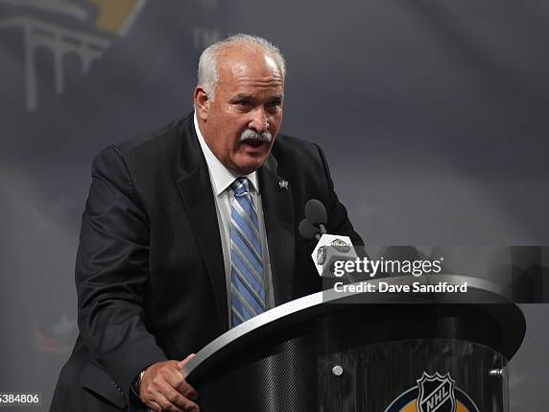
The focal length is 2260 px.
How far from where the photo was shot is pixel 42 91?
27.7 ft

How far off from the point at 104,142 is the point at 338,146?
89cm

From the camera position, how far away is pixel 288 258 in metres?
5.78

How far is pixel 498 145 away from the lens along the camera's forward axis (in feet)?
28.2

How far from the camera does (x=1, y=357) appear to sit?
837cm

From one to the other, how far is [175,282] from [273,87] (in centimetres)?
59

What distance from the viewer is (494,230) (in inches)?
337

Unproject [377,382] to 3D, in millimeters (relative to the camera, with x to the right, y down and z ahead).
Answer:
(191, 327, 4200)

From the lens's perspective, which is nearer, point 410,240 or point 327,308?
point 327,308

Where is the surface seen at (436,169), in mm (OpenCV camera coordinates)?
(614, -138, 8595)

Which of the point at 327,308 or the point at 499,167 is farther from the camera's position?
the point at 499,167

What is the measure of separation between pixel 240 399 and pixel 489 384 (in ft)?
1.58

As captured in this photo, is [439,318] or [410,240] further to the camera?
[410,240]

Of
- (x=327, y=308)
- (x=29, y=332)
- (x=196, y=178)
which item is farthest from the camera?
(x=29, y=332)

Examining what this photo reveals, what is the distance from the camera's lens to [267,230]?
5844mm

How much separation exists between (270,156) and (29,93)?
7.67ft

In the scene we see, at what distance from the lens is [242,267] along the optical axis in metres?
5.61

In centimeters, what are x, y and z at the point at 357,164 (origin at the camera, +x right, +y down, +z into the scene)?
(32, -16, 862)

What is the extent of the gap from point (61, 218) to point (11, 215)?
0.62 ft

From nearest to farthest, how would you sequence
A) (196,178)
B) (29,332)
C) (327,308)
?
1. (327,308)
2. (196,178)
3. (29,332)

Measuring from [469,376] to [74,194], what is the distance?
14.2 feet

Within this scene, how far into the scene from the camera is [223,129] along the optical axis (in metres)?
5.88

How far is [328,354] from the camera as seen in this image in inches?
168
